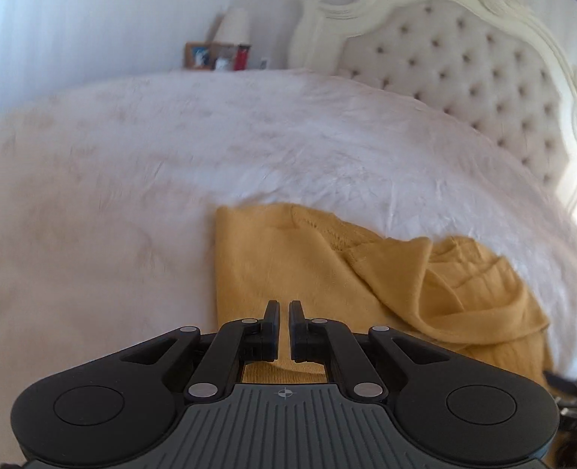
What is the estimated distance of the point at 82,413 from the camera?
0.134 ft

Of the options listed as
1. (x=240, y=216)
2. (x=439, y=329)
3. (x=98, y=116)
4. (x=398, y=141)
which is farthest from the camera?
(x=398, y=141)

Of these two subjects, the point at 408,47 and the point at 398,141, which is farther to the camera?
the point at 408,47

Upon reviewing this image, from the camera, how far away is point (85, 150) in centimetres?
27.3

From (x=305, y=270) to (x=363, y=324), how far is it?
0.201ft

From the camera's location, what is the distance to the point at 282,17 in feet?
3.928

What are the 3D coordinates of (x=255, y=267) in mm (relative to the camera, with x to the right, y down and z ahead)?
(-25, 24, 204)

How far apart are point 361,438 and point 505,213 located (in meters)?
0.746

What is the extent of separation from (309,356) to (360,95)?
103.8 centimetres

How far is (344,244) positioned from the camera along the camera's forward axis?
26.1 cm

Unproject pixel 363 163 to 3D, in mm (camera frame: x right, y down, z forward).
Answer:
(124, -118, 442)

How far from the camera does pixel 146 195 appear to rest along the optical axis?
23.6cm

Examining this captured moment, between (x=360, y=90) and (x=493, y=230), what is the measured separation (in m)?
0.786

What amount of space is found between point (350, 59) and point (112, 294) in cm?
137.9

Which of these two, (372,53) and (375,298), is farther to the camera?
(372,53)

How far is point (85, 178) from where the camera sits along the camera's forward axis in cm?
23.4

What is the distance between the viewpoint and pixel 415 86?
1053 mm

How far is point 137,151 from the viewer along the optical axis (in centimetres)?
29.4

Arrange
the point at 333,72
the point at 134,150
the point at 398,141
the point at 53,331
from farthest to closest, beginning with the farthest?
the point at 333,72 > the point at 398,141 > the point at 134,150 > the point at 53,331

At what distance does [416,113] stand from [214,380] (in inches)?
42.89

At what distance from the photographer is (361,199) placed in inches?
13.39

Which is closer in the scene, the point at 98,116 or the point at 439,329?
the point at 439,329

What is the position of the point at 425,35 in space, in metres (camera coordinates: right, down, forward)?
(0.622, -0.908, 0.912)
